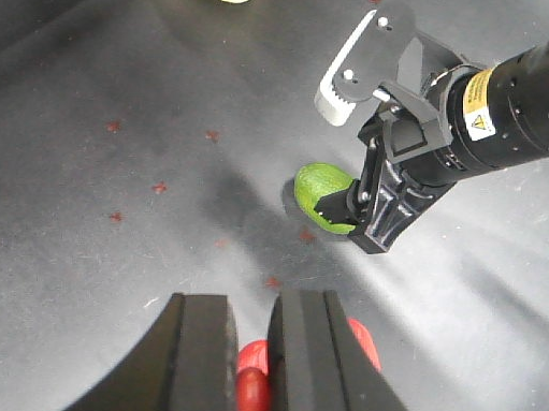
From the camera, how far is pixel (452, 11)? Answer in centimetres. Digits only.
60.3
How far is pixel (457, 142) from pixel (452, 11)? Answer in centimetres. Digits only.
36.6
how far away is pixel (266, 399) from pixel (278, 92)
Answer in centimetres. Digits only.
47.0
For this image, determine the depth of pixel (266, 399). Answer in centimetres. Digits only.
9.9
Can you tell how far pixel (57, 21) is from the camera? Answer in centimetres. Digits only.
53.2
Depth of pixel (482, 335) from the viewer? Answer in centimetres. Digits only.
49.7
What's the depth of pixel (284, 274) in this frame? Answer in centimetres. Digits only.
48.8
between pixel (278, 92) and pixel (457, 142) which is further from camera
pixel (278, 92)
